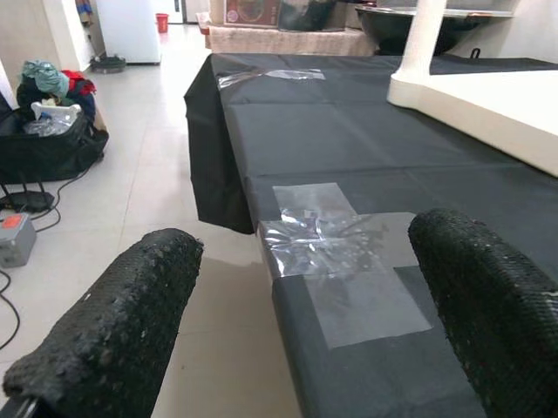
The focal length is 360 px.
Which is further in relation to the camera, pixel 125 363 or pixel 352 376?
pixel 352 376

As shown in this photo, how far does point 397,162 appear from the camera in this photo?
1.131 feet

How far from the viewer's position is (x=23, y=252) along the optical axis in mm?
1163

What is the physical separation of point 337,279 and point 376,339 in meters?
0.04

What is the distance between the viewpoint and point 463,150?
1.240ft

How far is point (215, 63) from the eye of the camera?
684 mm

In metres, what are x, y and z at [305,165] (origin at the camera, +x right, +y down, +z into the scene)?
(0.020, -0.042, 0.331)

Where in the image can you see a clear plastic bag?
(318,239)

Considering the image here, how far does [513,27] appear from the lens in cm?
101.5

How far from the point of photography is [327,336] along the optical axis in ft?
0.57

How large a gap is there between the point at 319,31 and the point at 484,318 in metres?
1.37

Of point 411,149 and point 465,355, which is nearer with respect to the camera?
point 465,355

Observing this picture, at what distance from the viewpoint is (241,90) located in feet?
1.70

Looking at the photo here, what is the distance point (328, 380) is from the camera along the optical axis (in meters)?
0.16

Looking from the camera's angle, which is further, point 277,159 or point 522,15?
point 522,15

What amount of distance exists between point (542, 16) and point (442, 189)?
0.95m

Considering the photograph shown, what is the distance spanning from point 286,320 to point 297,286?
0.02 m

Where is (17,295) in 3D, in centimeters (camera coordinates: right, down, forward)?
(-79.5, 25.1, 106.1)
